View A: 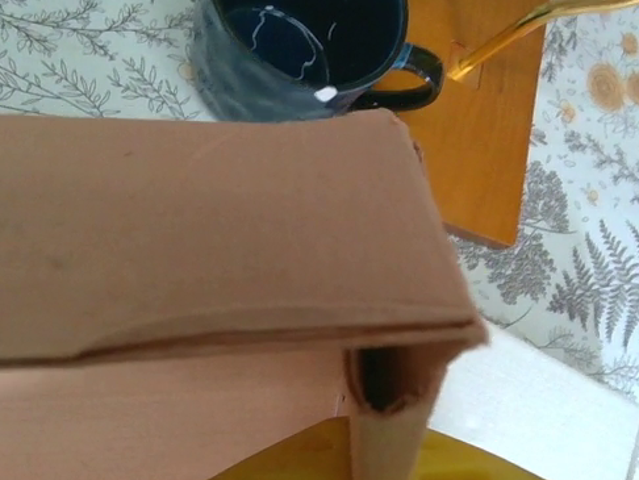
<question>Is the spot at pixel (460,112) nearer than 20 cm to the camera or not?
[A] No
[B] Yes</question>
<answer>[A] No</answer>
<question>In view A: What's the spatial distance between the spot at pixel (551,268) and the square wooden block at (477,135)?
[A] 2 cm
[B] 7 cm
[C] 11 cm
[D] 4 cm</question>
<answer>[C] 11 cm</answer>
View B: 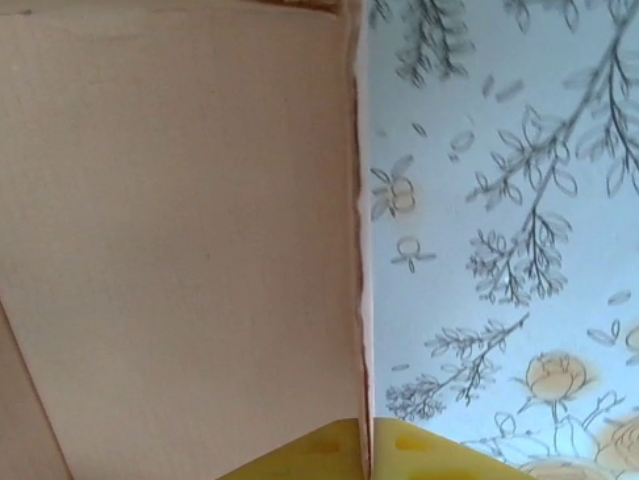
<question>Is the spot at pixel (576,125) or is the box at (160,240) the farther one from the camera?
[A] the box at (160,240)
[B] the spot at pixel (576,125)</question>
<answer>[A] the box at (160,240)</answer>
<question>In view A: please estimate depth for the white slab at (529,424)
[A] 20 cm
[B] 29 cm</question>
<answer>[B] 29 cm</answer>
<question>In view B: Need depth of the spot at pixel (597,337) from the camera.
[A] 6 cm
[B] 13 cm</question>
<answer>[B] 13 cm</answer>
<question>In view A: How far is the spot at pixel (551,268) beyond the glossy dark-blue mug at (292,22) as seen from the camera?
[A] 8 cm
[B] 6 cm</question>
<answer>[B] 6 cm</answer>
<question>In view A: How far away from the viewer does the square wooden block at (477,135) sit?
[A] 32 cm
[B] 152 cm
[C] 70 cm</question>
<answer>[A] 32 cm</answer>
